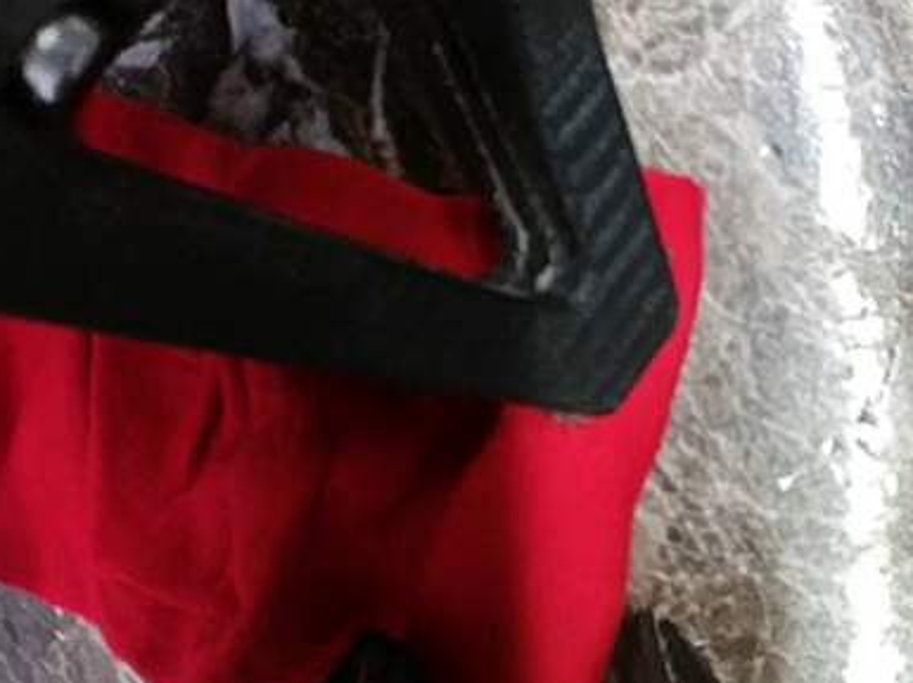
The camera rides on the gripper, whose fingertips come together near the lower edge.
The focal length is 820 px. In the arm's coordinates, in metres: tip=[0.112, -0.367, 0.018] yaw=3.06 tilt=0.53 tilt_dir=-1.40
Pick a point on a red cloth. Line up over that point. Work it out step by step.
Red cloth: at (238, 515)
Going straight down, the gripper lands at: (517, 652)
Gap right in the image ≈ -0.037 m
Gap up in the image ≈ 0.015 m
Image right, in the arm's axes = (cos(yaw), sin(yaw)) = (cos(3.06), sin(3.06)) = (-0.997, 0.082)
Image up, in the arm's axes = (-sin(yaw), cos(yaw)) = (-0.082, -0.997)
Move = gap right * image right + gap up * image up = -0.037 * (-0.997, 0.082) + 0.015 * (-0.082, -0.997) = (0.036, -0.018) m
Target = tip + move = (0.112, -0.367) + (0.036, -0.018) = (0.148, -0.385) m
Length of the move = sqrt(0.036^2 + (-0.018)^2) = 0.040 m
Lined up before the move (within 0.02 m)? 0.040 >= 0.02, so no
